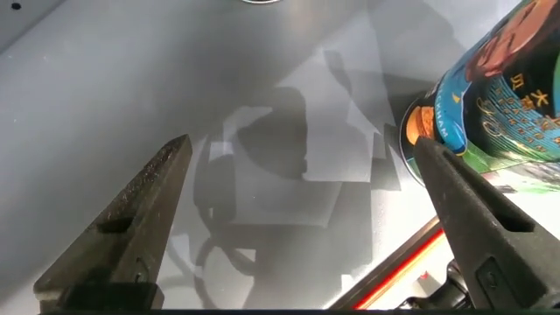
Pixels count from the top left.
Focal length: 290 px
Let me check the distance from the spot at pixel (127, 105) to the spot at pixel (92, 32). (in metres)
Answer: 0.062 m
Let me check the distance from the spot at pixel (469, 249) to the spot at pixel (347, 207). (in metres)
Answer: 0.074 m
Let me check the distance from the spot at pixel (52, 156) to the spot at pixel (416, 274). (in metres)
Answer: 0.235 m
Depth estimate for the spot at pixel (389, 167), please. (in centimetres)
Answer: 16.0 cm
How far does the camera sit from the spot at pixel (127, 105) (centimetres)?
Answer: 18.5 cm
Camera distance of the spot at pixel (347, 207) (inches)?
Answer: 6.3 in
